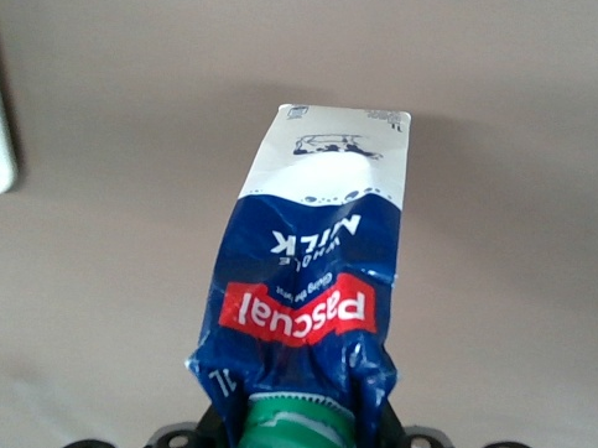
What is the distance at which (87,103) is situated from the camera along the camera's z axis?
416 mm

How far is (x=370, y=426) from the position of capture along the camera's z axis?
123mm

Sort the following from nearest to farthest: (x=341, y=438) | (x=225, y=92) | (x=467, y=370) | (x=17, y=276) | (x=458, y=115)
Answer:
1. (x=341, y=438)
2. (x=458, y=115)
3. (x=225, y=92)
4. (x=467, y=370)
5. (x=17, y=276)

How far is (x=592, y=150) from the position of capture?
0.34 metres

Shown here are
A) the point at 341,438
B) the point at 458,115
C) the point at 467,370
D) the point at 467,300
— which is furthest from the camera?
the point at 467,370

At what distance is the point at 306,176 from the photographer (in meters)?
0.19

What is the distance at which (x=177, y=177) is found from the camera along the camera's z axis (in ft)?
1.42

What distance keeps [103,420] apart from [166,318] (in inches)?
8.68

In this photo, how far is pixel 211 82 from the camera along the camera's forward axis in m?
0.38

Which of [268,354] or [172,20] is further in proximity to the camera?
[172,20]

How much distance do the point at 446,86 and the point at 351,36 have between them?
78 mm

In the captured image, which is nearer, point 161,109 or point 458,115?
point 458,115

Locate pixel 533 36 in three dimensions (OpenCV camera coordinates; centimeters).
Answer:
(16.0, -12.8, 31.5)

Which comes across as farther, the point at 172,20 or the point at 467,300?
the point at 467,300

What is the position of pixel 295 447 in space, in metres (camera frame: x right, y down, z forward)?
(-0.001, 0.057, 0.122)

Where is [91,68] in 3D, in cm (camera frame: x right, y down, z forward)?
(-16.7, -12.5, 40.1)

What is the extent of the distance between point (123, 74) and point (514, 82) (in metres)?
0.30

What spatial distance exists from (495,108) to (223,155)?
0.22 metres

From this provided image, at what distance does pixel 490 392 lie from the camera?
475 millimetres

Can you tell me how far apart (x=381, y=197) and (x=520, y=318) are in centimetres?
31.9

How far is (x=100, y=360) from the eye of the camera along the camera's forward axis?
577 millimetres

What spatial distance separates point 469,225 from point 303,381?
0.30m

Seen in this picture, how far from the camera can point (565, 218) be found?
0.37m
